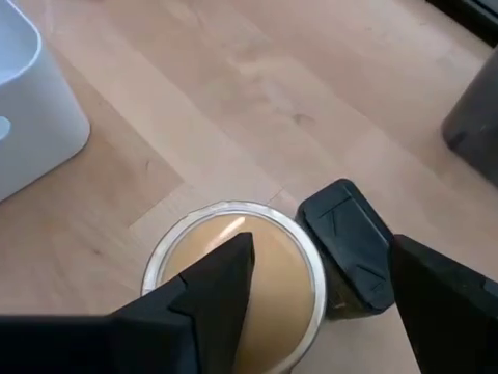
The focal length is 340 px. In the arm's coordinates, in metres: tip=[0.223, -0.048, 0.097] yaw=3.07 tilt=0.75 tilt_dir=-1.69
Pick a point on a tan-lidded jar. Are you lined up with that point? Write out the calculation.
Tan-lidded jar: pixel (281, 284)
Spot straight below the gripper: (319, 246)
Error right in the picture ≈ -0.012 m
Error up in the picture ≈ -0.013 m
Picture right, in the arm's axes = (cos(yaw), sin(yaw)) = (cos(3.07), sin(3.07)) = (-0.997, 0.072)
Picture up, in the arm's axes = (-sin(yaw), cos(yaw)) = (-0.072, -0.997)
Move = error right × picture right + error up × picture up = -0.012 × (-0.997, 0.072) + (-0.013) × (-0.072, -0.997) = (0.013, 0.012) m
New position = tip + move = (0.223, -0.048) + (0.013, 0.012) = (0.236, -0.036) m
Distance to move = √(0.013² + 0.012²) = 0.018 m
Lined up (within 0.02 m)? 0.018 < 0.02, so yes
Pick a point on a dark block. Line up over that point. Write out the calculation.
Dark block: pixel (349, 244)
Spot straight below the gripper: (319, 246)
Error right in the picture ≈ 0.018 m
Error up in the picture ≈ 0.008 m
Picture right, in the arm's axes = (cos(yaw), sin(yaw)) = (cos(3.07), sin(3.07)) = (-0.997, 0.072)
Picture up, in the arm's axes = (-sin(yaw), cos(yaw)) = (-0.072, -0.997)
Move = error right × picture right + error up × picture up = 0.018 × (-0.997, 0.072) + 0.008 × (-0.072, -0.997) = (-0.019, -0.007) m
New position = tip + move = (0.223, -0.048) + (-0.019, -0.007) = (0.204, -0.055) m
Distance to move = √((-0.019)² + (-0.007)²) = 0.02025 m
Lined up before moving (within 0.02 m)? 0.02025 ≥ 0.02, so no
